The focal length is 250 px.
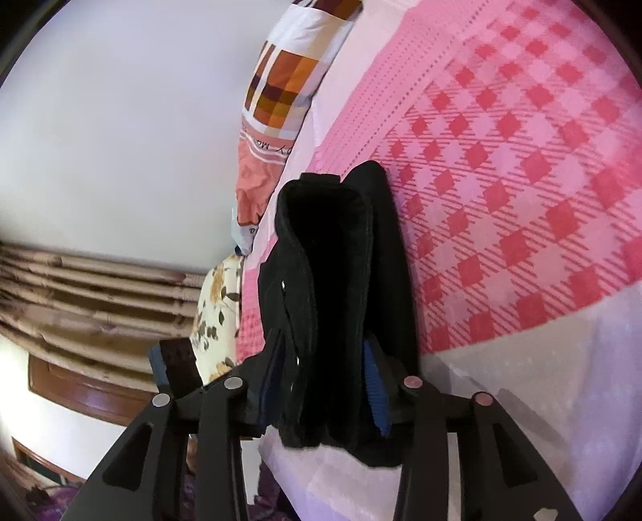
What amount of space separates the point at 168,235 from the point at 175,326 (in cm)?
48.7

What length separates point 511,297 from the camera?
7.9 cm

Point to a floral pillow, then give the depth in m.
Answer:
[216,304], 0.906 m

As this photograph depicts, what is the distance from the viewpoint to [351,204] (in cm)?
13.7

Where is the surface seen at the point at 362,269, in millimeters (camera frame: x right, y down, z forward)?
(21, -2, 124)

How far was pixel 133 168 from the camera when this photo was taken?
0.62 metres

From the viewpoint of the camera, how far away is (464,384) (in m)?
0.09

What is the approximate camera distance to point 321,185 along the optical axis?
131 millimetres

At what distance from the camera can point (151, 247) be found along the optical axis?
3.505ft

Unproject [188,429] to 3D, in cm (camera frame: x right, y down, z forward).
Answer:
(-4.4, 5.2, 6.2)

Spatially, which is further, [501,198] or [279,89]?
[279,89]

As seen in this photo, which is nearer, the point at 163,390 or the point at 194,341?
the point at 163,390

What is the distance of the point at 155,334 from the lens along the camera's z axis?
1095mm

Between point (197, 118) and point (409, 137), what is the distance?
646mm

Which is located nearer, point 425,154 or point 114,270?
point 425,154

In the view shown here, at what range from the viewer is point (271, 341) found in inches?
3.95

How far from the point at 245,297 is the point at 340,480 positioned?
69.5 centimetres

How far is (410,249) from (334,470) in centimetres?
20.4
